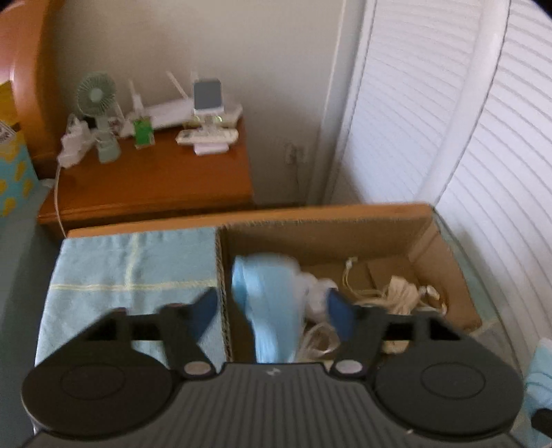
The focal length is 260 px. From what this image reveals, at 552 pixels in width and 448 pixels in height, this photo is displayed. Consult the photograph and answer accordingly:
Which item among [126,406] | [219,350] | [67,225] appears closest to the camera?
[126,406]

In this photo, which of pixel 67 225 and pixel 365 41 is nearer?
pixel 67 225

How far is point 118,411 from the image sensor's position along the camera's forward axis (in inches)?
1.50

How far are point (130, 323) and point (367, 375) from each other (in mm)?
78

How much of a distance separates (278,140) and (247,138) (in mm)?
106

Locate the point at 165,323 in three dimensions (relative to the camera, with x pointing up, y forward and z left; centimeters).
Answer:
(-3.2, 8.1, 3.8)

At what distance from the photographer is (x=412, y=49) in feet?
1.256

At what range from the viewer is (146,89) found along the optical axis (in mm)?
594

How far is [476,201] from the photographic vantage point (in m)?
0.293

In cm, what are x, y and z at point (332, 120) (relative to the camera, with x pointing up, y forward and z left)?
(36.9, 77.6, -19.5)

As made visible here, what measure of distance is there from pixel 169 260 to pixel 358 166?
24.71 inches

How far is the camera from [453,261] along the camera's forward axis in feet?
0.690

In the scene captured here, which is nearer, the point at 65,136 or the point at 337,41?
the point at 65,136

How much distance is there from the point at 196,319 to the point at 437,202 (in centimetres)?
43.7

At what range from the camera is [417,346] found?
6.3 centimetres

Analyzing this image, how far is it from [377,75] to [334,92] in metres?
0.191

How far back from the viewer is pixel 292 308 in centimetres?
13.3

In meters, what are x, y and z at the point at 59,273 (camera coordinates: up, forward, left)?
(-0.052, 0.236, 0.267)

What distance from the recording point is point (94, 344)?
5.9 cm

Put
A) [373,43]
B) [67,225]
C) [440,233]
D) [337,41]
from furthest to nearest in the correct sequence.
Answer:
[337,41]
[373,43]
[67,225]
[440,233]

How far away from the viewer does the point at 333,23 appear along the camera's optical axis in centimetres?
54.2

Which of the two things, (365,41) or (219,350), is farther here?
(365,41)

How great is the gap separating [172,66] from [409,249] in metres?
0.718
